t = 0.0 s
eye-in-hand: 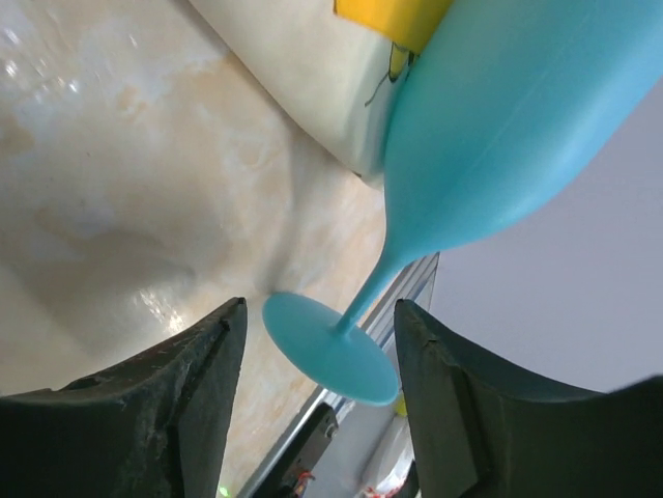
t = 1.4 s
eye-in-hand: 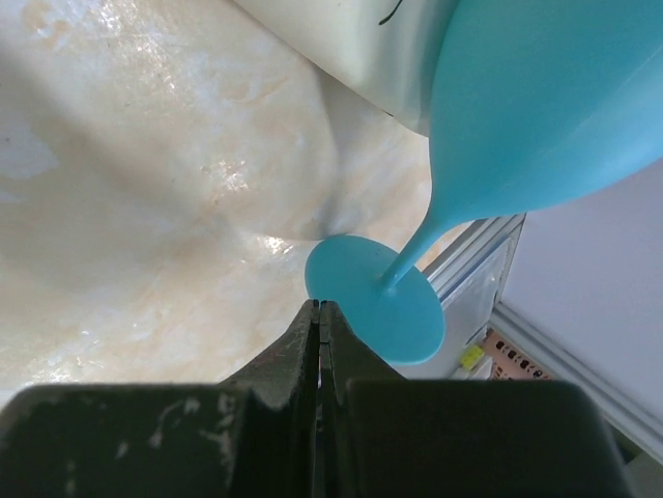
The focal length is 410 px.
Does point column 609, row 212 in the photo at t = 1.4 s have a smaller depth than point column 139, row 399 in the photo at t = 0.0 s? no
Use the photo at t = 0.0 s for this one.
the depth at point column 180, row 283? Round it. roughly 15 cm
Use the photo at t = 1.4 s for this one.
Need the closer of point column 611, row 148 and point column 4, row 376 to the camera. point column 611, row 148
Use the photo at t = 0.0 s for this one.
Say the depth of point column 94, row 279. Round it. roughly 12 cm
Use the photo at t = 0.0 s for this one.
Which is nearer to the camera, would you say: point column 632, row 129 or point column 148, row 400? point column 148, row 400
